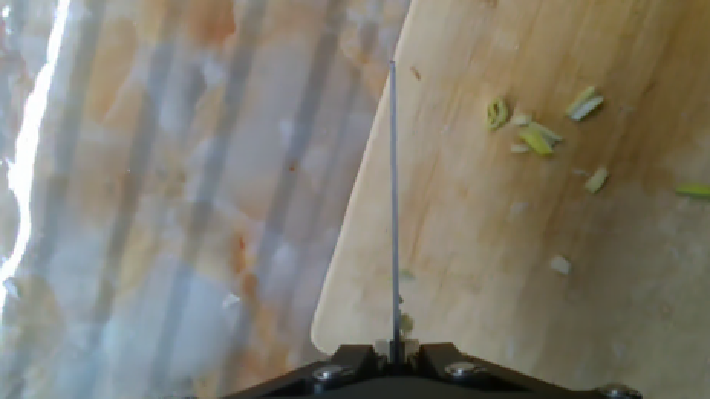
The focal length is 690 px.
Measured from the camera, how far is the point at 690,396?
1.181 feet

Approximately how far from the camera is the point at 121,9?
363 millimetres

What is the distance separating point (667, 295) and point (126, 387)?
310 millimetres

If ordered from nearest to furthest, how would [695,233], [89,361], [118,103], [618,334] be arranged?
[695,233], [618,334], [118,103], [89,361]

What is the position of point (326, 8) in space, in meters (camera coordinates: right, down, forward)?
(-0.014, -0.096, 0.346)

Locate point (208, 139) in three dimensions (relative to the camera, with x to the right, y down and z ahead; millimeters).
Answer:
(-78, -32, 375)

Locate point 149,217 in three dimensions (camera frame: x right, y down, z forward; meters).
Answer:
(-0.113, 0.010, 0.393)

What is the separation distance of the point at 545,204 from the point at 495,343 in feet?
0.267

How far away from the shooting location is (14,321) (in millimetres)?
424

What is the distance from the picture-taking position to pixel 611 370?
36.1cm

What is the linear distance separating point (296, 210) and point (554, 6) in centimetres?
17.0

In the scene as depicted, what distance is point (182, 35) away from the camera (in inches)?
14.23

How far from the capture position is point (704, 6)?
11.86 inches

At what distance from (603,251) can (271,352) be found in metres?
0.193

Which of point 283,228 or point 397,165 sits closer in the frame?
point 397,165

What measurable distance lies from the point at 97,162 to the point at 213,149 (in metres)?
0.065

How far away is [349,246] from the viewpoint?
0.362 metres

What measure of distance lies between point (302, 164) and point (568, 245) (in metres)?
0.145

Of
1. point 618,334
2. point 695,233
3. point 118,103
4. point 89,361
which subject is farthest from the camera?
point 89,361

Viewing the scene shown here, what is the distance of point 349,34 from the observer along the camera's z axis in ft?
1.142

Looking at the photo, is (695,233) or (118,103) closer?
(695,233)

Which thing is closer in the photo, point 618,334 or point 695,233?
point 695,233

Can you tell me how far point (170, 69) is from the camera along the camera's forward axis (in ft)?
1.206
